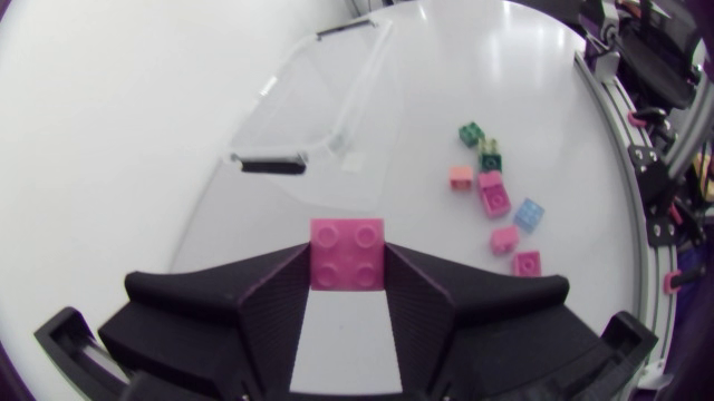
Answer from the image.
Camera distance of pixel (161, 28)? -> 416 mm
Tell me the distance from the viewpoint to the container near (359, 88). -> 251 mm
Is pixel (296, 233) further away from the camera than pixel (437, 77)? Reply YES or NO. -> NO
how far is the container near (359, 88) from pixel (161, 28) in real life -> 580 mm
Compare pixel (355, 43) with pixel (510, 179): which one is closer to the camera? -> pixel (510, 179)
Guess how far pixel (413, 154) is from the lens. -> 396 mm
